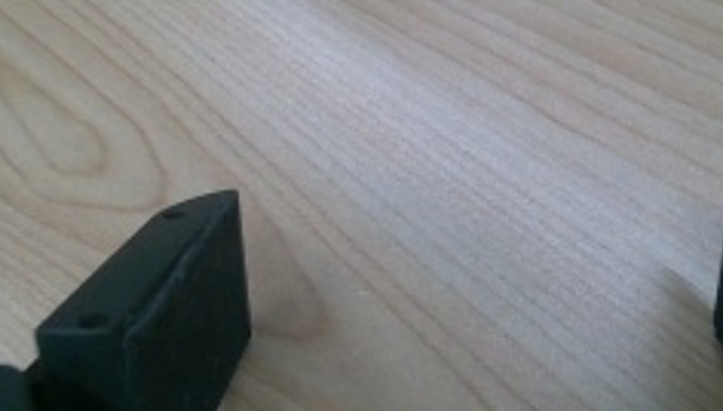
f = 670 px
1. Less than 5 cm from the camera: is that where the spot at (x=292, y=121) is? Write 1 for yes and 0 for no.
0
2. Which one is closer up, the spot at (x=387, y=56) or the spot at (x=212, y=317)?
spot at (x=212, y=317)
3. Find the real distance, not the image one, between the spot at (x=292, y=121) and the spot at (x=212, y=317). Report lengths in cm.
5.4
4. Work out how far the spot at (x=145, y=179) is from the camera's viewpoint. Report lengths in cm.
12.1
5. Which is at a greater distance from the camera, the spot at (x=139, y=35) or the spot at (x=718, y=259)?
spot at (x=139, y=35)
